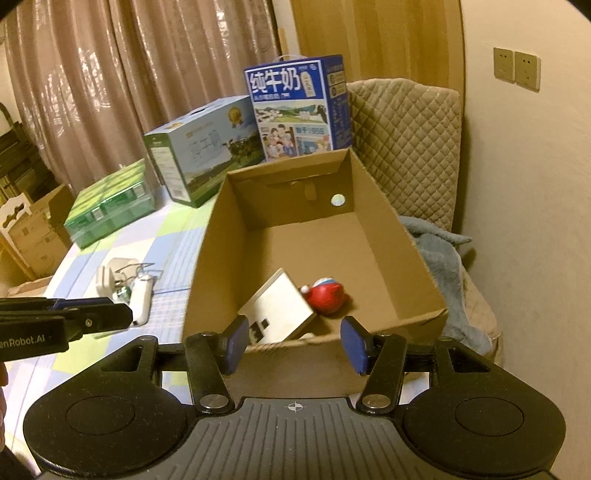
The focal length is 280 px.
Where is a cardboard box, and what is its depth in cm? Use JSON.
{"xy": [273, 219], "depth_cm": 50.5}
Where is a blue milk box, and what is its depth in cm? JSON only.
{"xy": [300, 99], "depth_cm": 53.9}
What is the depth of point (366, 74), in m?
0.605
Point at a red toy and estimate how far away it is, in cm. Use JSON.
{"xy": [327, 295], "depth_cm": 32.5}
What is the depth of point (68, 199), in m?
1.061
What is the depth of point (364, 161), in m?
0.701
